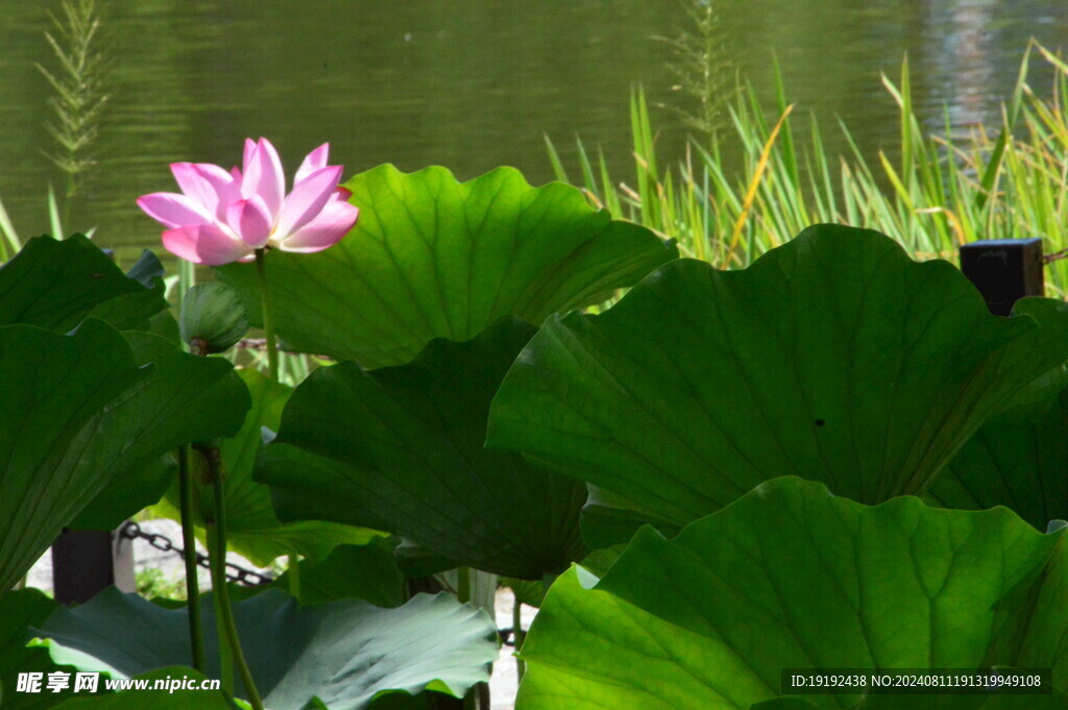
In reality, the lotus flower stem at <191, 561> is 0.01 metres wide.
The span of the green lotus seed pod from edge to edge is 0.07 metres.
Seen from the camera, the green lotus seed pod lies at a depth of 1.68 metres.
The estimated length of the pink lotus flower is 0.22 metres.
